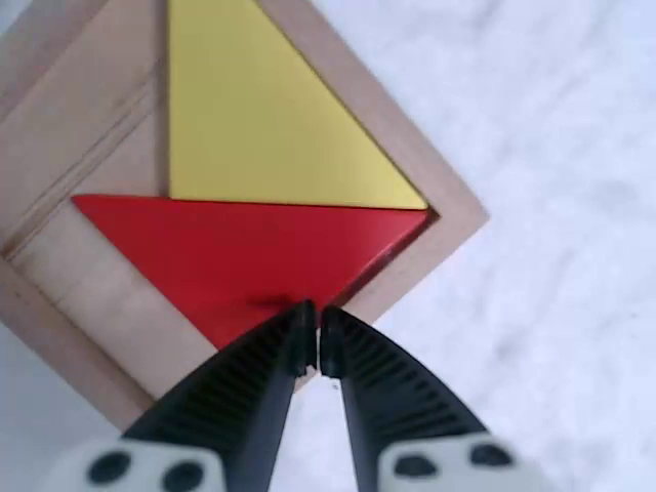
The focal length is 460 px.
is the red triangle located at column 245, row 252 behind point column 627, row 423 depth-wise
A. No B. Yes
A
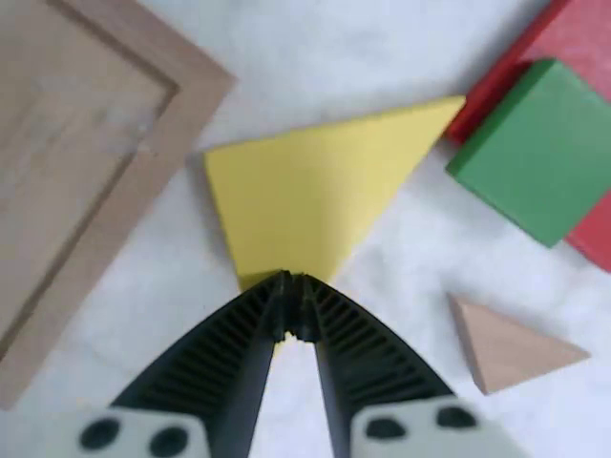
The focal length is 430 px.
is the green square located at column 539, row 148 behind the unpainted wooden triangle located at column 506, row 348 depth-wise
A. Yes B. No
B
